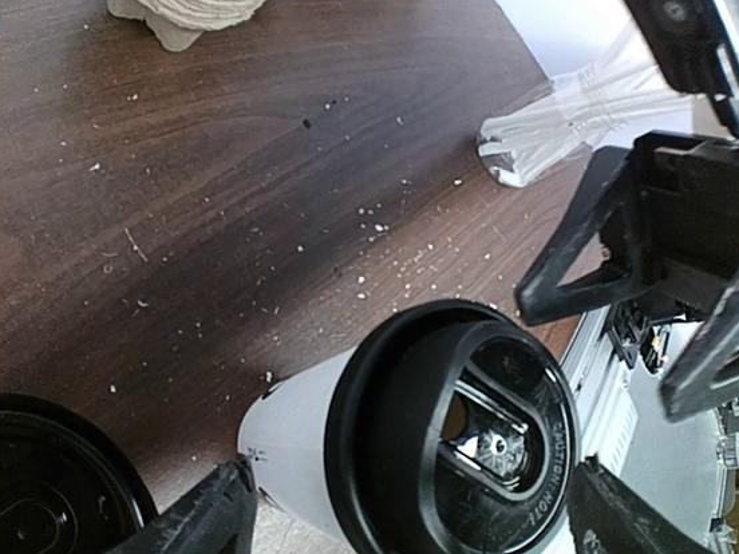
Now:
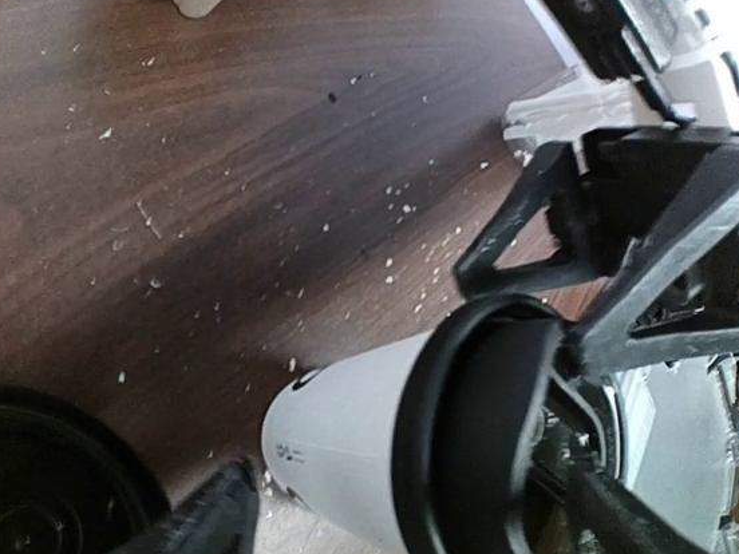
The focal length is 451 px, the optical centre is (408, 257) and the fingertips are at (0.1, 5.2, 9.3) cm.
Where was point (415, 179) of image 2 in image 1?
[388, 199]
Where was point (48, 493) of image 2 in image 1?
[48, 489]
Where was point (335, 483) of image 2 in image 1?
[289, 478]
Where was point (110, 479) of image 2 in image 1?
[103, 478]
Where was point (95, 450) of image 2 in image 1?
[89, 452]
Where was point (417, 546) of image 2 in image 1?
[348, 526]
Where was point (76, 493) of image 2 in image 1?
[72, 489]
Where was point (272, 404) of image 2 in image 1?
[248, 412]
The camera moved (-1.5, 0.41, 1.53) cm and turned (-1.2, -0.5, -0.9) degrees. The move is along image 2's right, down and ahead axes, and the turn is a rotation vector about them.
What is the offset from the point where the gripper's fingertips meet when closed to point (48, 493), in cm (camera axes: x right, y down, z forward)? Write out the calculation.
In image 1: (48, 489)
Lens distortion: too large to triangulate
Depth by eye: about 8.3 cm
Right of the camera: about -9.7 cm
Down from the camera: about 6.4 cm
Offset = (right, down, depth) - fingertips = (-9.7, 6.4, 8.3) - (0.1, 5.2, 9.3) = (-9.8, 1.2, -1.0) cm
Between the fingers? no
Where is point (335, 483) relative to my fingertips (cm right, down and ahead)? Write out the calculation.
In image 1: (289, 478)
Lens distortion: too large to triangulate
Depth by eye: about 10.7 cm
Right of the camera: about -1.9 cm
Down from the camera: about 5.9 cm
Offset = (right, down, depth) - fingertips = (-1.9, 5.9, 10.7) - (0.1, 5.2, 9.3) = (-2.0, 0.7, 1.4) cm
Between the fingers? maybe
